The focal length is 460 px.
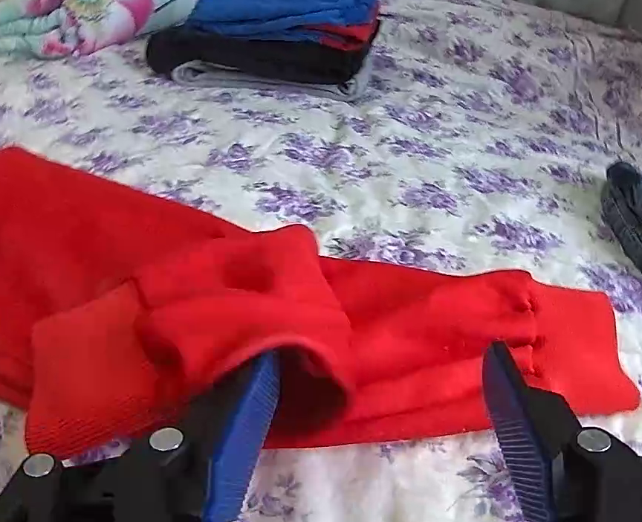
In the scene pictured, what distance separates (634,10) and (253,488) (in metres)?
0.990

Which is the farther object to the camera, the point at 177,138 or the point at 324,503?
the point at 177,138

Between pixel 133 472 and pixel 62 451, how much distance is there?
2.96 inches

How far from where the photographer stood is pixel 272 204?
0.988 ft

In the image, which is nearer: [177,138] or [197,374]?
[197,374]

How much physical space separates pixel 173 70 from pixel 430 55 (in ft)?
1.348

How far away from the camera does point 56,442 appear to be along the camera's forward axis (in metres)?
0.120

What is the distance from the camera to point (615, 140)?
20.91 inches

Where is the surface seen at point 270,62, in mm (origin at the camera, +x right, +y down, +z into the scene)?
(-65, -233, 506)

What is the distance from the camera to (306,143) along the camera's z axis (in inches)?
15.70

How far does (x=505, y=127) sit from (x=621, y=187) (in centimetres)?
22.1

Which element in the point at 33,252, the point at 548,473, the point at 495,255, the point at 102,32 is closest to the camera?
the point at 548,473

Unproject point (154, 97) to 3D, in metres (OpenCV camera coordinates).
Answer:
(-0.194, -0.181, 0.474)

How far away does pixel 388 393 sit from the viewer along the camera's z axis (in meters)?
0.169

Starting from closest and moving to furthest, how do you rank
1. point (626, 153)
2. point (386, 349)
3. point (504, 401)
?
point (504, 401) → point (386, 349) → point (626, 153)

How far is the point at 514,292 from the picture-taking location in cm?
20.3

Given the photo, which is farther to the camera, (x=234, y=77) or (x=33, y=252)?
(x=234, y=77)

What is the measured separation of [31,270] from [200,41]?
40.0cm

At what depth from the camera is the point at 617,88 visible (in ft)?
1.958

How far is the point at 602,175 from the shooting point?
41.9 cm

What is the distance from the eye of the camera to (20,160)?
0.294 metres

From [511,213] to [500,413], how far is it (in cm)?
25.3

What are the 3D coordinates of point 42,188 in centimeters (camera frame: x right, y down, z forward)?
(-19.3, -4.6, 27.0)
